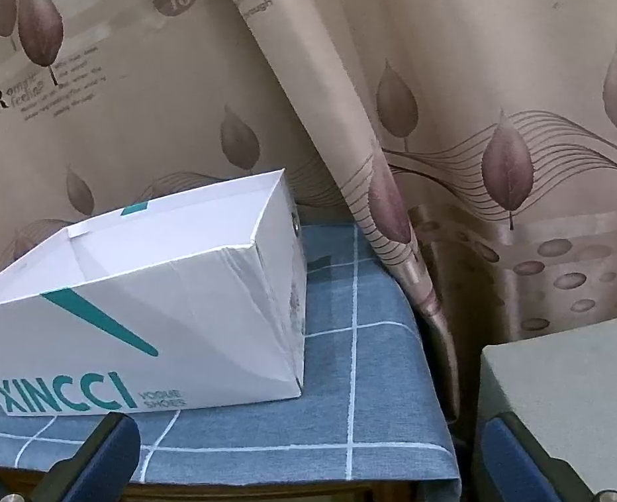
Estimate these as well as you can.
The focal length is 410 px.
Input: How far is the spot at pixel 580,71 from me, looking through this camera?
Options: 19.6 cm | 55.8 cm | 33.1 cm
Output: 33.1 cm
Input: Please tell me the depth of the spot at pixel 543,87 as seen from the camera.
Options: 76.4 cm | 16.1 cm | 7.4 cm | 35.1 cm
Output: 35.1 cm
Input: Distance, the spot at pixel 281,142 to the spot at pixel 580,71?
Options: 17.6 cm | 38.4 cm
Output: 38.4 cm
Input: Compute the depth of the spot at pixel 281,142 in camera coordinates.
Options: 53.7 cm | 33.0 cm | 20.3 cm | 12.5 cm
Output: 53.7 cm
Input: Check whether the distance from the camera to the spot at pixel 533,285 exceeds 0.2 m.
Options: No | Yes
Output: Yes
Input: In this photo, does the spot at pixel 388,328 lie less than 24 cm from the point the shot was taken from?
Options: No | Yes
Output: No
